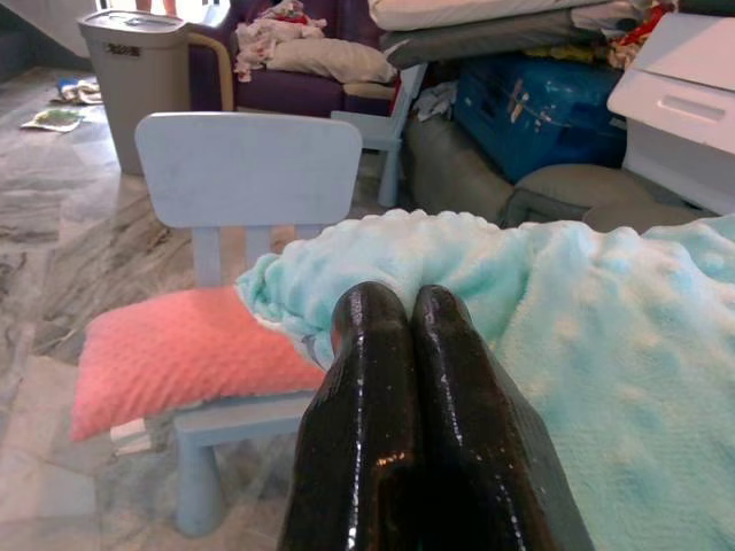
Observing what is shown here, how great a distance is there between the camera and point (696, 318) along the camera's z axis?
0.338ft

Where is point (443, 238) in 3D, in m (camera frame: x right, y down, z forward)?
(0.019, -0.010, 0.125)

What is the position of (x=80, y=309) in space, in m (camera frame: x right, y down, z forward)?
(-0.811, 0.091, 1.293)

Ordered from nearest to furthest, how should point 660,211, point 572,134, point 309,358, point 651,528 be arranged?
1. point 651,528
2. point 309,358
3. point 660,211
4. point 572,134

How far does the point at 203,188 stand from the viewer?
0.81 m

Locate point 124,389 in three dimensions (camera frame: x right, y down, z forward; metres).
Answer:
(-0.359, 0.164, 0.674)

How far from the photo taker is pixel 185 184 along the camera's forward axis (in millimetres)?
796

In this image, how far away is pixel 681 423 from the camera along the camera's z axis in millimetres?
89

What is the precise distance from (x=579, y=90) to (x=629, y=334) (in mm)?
1064

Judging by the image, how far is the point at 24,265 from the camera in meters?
1.41

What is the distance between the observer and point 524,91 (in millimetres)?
1145

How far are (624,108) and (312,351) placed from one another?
1058 millimetres

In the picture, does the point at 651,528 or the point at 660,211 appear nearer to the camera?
the point at 651,528

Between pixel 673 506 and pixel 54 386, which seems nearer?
pixel 673 506

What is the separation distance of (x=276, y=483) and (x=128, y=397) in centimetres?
42.7

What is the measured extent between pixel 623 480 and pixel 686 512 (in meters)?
0.01

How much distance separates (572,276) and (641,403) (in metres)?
0.04

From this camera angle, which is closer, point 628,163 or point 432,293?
point 432,293

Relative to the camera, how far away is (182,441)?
719 millimetres

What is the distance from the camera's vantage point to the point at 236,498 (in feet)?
3.08

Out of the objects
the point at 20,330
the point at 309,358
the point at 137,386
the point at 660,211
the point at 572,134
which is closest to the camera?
the point at 309,358

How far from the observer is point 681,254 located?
12.7 centimetres

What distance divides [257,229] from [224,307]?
16.2 cm
